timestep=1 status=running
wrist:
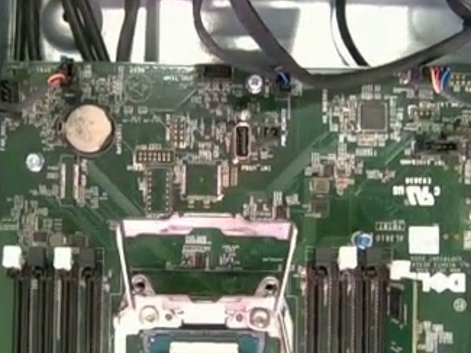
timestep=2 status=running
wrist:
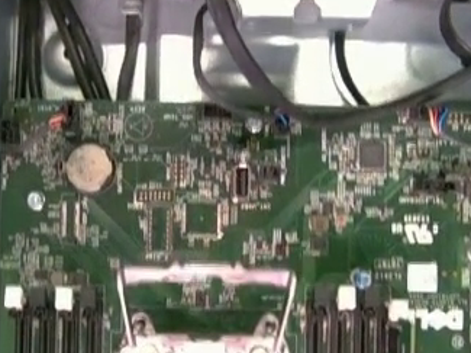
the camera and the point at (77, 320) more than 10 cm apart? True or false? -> True.
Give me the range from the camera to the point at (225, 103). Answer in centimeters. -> Close to 24.5 cm.
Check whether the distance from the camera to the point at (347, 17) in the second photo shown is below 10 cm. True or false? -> False.
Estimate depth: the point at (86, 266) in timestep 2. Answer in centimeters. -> Roughly 24.4 cm from the viewpoint.
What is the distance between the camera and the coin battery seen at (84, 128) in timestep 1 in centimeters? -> Somewhere near 24.0 cm.
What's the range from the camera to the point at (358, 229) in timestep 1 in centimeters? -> I'd estimate 25.1 cm.
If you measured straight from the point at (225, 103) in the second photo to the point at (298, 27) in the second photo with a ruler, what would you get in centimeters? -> approx 6.8 cm
